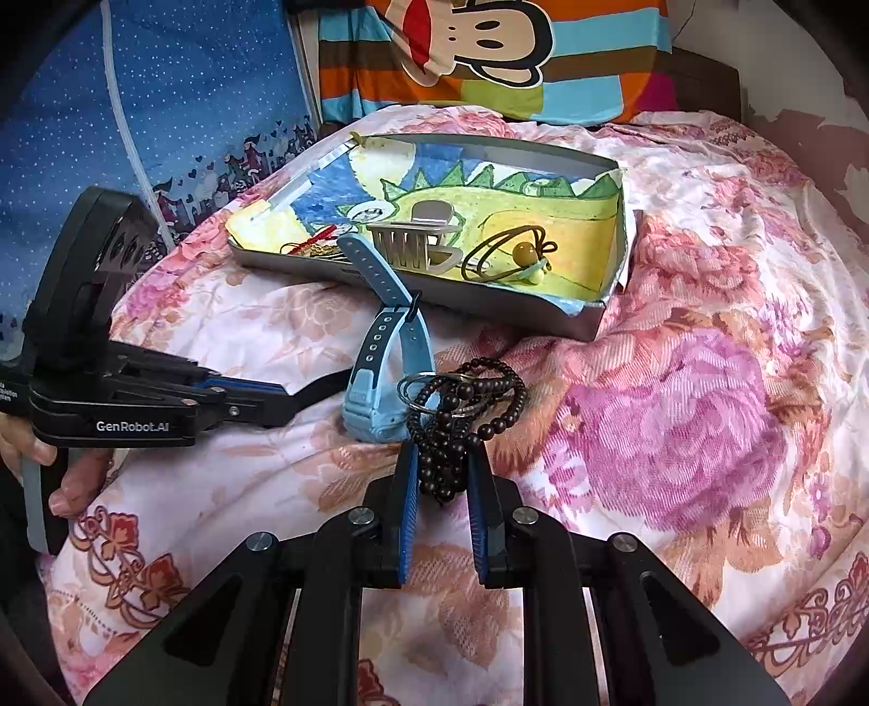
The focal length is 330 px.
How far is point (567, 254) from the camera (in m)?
0.234
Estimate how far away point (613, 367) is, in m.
0.152
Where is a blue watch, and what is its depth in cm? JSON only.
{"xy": [375, 415], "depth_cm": 15.7}
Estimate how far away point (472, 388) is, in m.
0.153
